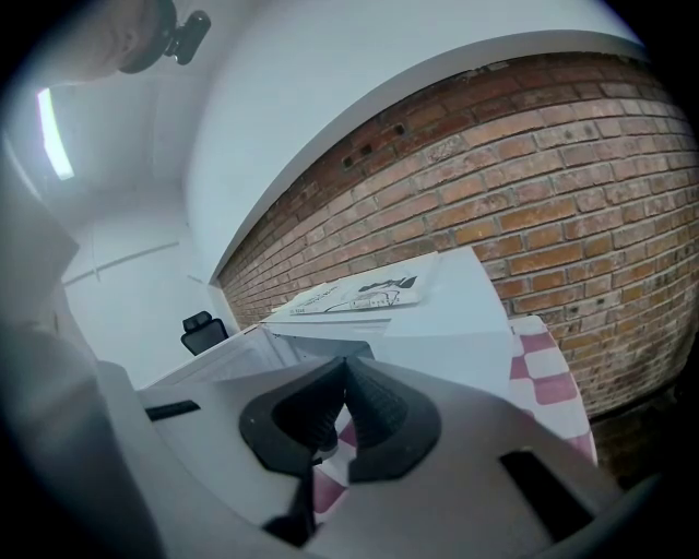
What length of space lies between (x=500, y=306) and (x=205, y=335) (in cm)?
226.0

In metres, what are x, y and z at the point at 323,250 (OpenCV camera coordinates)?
(-0.112, -0.108, 0.678)

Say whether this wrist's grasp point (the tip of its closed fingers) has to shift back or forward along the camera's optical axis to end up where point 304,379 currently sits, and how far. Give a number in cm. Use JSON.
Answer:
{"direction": "back", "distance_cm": 3.3}

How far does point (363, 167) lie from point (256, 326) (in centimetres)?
55.4

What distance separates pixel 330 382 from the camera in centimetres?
8.7

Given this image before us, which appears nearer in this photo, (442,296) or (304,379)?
(304,379)

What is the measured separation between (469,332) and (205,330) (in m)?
2.25

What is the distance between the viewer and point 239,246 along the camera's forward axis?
1.14 metres

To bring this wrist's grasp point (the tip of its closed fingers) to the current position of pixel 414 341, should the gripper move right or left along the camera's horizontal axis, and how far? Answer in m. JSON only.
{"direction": "right", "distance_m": 0.055}

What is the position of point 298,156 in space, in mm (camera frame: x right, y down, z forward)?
(-167, -386, 450)

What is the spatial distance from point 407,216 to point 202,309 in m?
2.54

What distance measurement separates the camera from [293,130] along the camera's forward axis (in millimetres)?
411

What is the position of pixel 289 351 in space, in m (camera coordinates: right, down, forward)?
(-0.157, 0.193, 0.392)

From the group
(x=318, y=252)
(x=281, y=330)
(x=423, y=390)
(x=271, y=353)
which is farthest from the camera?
(x=318, y=252)

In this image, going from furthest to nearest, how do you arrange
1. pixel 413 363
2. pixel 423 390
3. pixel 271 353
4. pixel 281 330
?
pixel 271 353 > pixel 281 330 > pixel 413 363 > pixel 423 390

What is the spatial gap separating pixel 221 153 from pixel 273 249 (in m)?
0.70

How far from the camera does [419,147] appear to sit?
1.226 feet

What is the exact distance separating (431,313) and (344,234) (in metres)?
0.51

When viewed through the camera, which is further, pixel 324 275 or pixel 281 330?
pixel 324 275

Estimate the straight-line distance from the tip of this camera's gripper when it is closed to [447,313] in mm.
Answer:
90

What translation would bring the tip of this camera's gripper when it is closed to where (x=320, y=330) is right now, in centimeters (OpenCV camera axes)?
(-3.6, 2.4, 12.1)

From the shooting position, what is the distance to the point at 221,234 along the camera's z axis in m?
0.95

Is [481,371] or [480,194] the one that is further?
[480,194]

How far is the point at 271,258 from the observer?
92.3 centimetres

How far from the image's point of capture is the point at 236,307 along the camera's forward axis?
171.4 cm

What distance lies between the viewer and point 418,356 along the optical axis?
11.7 centimetres

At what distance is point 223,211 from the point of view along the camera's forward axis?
84.6 centimetres
